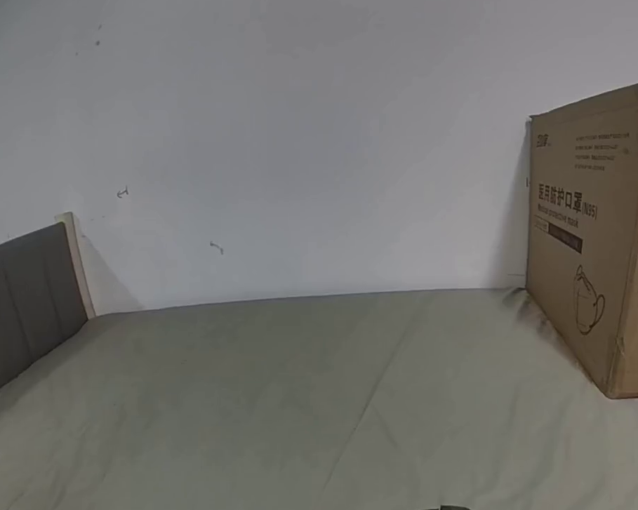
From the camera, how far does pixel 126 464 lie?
0.526 meters

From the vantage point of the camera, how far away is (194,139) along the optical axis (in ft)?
3.915

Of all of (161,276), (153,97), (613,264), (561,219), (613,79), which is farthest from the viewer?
(161,276)

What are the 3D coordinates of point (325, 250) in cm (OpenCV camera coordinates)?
(1.7, -1.5, 117.6)

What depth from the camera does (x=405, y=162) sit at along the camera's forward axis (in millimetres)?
1074

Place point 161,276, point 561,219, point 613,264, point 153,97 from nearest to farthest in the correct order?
point 613,264
point 561,219
point 153,97
point 161,276

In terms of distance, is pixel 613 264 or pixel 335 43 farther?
pixel 335 43

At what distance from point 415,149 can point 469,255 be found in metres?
0.338

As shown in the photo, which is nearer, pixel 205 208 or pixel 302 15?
pixel 302 15

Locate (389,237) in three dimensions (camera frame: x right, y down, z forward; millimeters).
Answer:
(198, -51, 1129)

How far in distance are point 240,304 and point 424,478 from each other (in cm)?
87.3

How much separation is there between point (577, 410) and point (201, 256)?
1123 millimetres

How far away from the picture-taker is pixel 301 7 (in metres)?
1.039

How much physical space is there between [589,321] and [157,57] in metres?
1.385

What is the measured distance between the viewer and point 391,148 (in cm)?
107.4

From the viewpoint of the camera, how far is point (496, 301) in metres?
0.952

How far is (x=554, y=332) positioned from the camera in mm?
733

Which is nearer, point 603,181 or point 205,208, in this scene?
point 603,181

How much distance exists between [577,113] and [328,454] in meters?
0.745

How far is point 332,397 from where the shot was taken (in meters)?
0.627

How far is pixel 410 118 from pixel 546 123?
1.176 ft

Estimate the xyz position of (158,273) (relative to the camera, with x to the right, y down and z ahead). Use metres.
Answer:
(-0.544, 0.040, 1.316)

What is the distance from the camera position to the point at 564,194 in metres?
0.721
